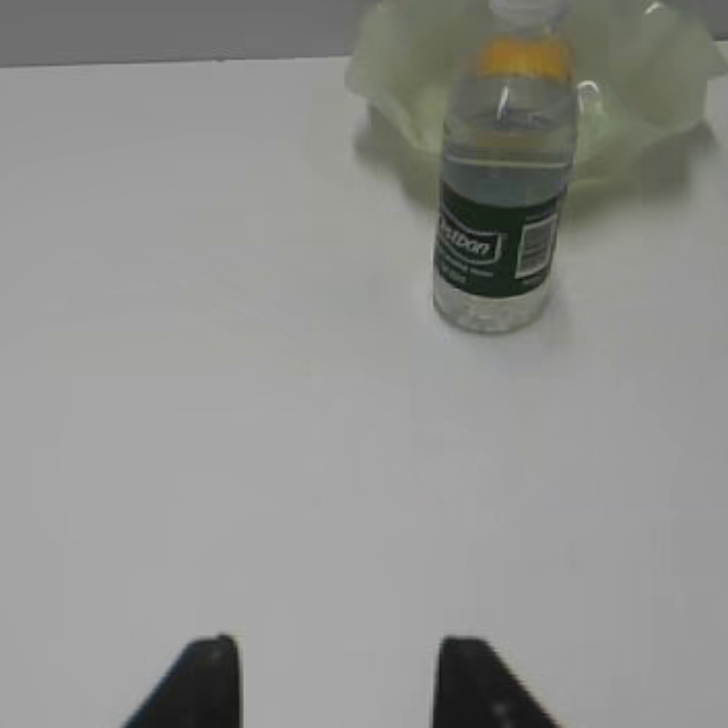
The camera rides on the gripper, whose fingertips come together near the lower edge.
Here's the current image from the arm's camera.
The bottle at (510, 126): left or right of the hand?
right
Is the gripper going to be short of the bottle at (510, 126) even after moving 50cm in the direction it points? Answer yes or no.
no
